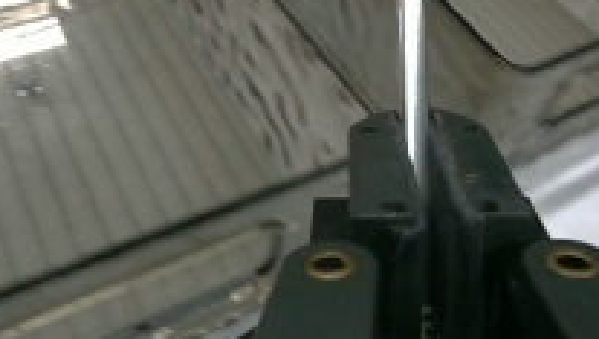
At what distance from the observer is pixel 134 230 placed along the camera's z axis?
0.765 ft

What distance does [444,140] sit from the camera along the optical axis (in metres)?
0.098

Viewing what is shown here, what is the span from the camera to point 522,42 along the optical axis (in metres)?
0.323

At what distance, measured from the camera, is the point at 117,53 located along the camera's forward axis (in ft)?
0.937

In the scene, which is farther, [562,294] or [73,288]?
[73,288]

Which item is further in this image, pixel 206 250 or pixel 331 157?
pixel 331 157

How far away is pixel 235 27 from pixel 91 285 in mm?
128

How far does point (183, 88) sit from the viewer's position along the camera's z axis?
10.90 inches

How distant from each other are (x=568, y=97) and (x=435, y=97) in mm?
62

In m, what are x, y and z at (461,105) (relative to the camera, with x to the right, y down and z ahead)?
(0.060, -0.023, 0.225)

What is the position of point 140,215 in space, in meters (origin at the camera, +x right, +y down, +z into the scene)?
(-0.057, 0.016, 0.238)

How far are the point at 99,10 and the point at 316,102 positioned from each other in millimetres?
147

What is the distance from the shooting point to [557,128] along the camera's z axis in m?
0.254

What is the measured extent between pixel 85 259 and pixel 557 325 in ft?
0.361

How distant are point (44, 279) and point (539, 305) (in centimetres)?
11.0

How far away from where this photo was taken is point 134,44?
0.948 ft

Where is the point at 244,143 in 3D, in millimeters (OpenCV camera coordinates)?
(-22, -11, 262)

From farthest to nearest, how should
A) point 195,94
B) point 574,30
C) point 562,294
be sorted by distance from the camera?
point 574,30 → point 195,94 → point 562,294

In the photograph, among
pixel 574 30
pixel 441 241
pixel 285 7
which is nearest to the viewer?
pixel 441 241

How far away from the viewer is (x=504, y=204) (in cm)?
7.9

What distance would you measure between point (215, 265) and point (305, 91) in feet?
0.205

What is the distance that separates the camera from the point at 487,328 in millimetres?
79

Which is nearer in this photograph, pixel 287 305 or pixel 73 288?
pixel 287 305
